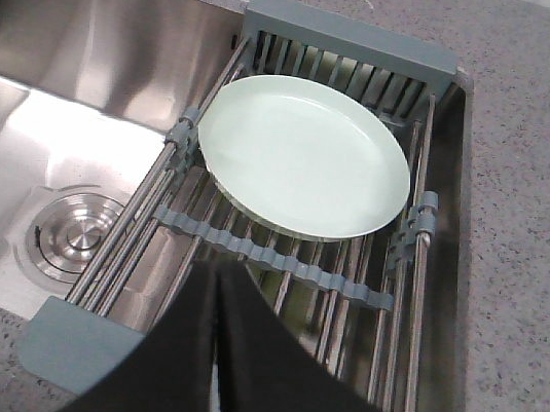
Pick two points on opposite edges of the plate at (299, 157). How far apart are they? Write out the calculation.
True size ~ 16.6 cm
Opposite edges: (209, 107), (398, 212)
Size in pixels = sqrt((398 - 209)**2 + (212 - 107)**2) = 216 px
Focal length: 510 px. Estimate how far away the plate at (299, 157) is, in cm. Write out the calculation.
Distance from the camera = focal length * true size / size in pixels = 510 * 16.6 / 216 = 39.2 cm
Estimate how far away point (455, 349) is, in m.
0.267
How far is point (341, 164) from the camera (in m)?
0.429
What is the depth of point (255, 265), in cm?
38.1
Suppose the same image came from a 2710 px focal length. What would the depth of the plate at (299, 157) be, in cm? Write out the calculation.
Distance from the camera = focal length * true size / size in pixels = 2710 * 16.6 / 216 = 208.3 cm
